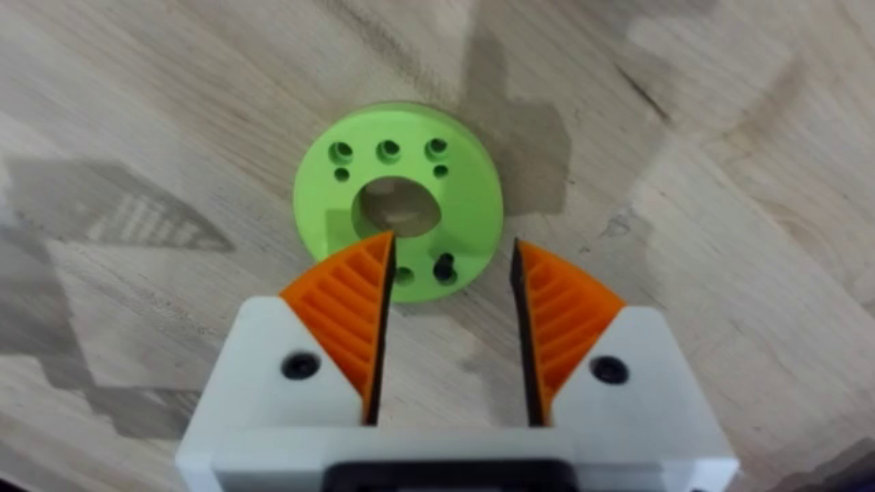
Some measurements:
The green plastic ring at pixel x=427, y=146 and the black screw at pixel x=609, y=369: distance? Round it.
~12 cm
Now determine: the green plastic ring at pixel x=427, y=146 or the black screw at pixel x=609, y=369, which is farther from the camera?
the green plastic ring
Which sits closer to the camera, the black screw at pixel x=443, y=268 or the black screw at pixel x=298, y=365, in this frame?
the black screw at pixel x=298, y=365
